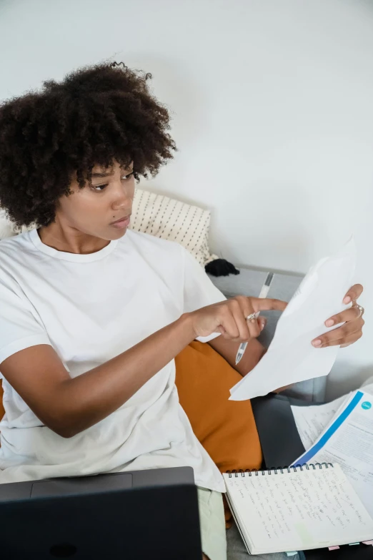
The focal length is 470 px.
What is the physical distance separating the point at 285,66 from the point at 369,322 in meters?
0.80

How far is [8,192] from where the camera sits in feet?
3.40

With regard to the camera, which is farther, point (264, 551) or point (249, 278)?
point (249, 278)

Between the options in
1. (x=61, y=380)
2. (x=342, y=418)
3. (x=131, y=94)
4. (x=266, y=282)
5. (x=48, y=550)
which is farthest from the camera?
(x=266, y=282)

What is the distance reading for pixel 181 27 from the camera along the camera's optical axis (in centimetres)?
137

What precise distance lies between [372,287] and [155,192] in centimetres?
77

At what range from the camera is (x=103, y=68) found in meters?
1.11

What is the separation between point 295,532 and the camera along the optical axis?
0.92 meters

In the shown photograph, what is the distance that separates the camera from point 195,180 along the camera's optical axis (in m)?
1.55

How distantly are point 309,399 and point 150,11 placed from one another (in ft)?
4.02

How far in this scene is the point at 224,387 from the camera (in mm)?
1258

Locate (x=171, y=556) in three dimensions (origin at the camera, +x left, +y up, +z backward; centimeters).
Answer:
(1, -27, -46)

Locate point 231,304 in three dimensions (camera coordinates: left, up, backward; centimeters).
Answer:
(-8, -4, -83)

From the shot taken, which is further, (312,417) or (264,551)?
(312,417)

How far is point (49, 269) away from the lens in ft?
3.32

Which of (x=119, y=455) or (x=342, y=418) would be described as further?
(x=342, y=418)

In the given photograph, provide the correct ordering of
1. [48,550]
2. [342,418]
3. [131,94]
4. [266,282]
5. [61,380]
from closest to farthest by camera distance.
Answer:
[48,550], [61,380], [131,94], [342,418], [266,282]

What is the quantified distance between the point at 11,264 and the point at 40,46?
906 mm

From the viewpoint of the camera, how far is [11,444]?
95 cm

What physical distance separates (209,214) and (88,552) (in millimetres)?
1175

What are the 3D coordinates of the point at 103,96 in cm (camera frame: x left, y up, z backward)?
(17, 37, -97)

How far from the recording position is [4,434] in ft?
3.16

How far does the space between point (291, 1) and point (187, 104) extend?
0.40 meters
